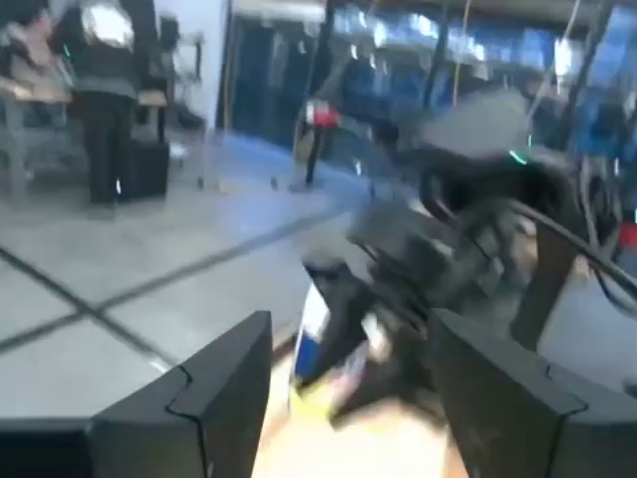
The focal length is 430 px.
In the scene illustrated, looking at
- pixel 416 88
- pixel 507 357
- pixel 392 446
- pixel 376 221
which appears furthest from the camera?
pixel 416 88

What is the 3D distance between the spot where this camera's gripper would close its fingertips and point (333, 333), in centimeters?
21.1

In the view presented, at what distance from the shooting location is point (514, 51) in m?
3.971

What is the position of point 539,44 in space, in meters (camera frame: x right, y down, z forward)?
(1.993, -1.754, 3.872)

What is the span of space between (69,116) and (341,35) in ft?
9.381

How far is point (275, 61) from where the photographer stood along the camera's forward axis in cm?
511.4

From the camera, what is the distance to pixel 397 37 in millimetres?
4426

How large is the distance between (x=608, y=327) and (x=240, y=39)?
4.797 meters

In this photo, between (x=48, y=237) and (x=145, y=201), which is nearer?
(x=48, y=237)

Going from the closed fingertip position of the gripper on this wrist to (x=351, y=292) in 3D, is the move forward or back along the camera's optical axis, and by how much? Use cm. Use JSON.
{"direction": "forward", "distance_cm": 20.8}

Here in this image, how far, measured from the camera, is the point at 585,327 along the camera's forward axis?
9.902ft

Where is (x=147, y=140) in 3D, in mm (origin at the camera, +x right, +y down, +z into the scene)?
(-1442, -834, 3617)

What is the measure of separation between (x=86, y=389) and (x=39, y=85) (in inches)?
93.14

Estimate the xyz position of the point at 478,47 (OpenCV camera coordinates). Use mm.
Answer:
(1523, -1827, 4096)

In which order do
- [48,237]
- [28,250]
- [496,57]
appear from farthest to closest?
1. [496,57]
2. [48,237]
3. [28,250]

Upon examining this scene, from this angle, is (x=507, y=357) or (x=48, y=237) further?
(x=48, y=237)

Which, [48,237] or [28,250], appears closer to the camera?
[28,250]

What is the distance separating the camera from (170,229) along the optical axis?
10.810ft

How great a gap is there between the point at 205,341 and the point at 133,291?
60.2cm

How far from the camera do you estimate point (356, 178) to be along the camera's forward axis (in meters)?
5.155

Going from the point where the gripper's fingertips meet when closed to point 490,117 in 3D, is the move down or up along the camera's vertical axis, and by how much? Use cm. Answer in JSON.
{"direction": "up", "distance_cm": 10.0}

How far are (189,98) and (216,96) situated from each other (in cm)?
37.6

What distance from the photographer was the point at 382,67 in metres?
4.572

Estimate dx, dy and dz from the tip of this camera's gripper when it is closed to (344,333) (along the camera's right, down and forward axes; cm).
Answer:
(1.0, 5.0, 20.7)

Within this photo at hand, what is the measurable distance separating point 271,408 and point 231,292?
1.990 metres

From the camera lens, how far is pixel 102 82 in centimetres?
313.3

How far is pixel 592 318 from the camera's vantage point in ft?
10.407
